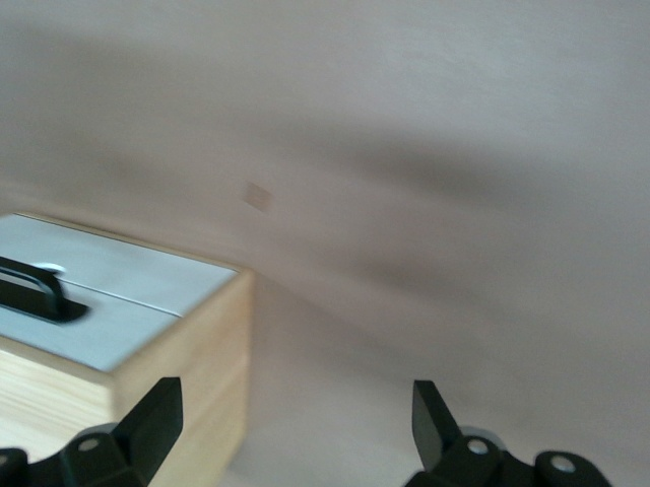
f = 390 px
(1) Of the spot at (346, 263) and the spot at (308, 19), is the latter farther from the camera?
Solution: no
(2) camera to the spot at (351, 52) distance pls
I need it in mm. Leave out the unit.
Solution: 334
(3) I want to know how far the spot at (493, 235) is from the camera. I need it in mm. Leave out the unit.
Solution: 350
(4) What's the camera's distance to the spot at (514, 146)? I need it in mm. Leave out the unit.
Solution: 321
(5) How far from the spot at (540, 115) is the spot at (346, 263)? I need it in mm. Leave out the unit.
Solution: 214
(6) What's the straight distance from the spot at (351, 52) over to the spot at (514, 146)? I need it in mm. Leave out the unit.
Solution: 158
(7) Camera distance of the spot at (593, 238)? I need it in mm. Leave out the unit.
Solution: 326
